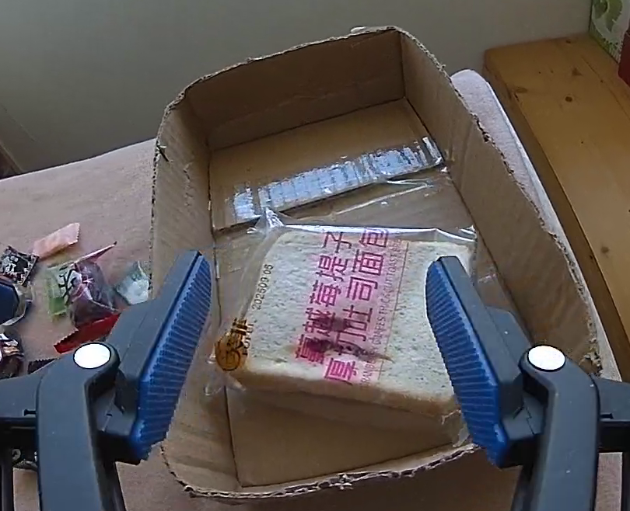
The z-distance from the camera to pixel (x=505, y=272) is 237 millimetres.
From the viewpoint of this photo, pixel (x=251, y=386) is 212 millimetres away.
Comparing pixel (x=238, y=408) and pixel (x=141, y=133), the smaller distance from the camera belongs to pixel (x=238, y=408).
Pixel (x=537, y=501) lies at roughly 54 millimetres from the camera.
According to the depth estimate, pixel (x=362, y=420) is 208 millimetres from the camera.
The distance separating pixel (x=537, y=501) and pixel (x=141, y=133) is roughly 887 millimetres.
